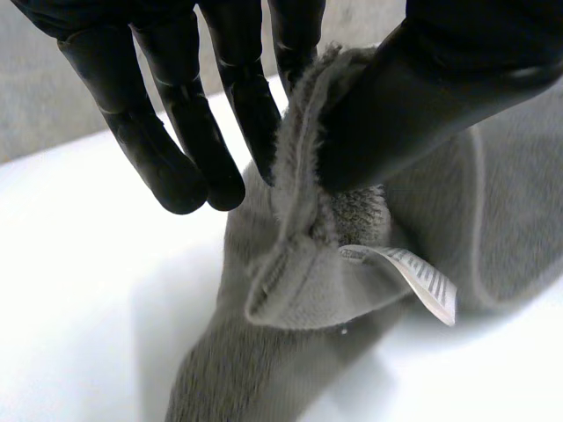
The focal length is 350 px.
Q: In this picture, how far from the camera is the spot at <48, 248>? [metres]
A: 0.390 metres
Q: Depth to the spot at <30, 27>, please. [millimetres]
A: 511 millimetres
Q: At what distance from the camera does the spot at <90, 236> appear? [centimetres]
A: 39.6 centimetres
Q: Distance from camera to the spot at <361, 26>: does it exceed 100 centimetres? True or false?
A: false
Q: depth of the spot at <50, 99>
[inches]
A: 22.3 inches
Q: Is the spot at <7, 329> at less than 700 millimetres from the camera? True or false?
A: true
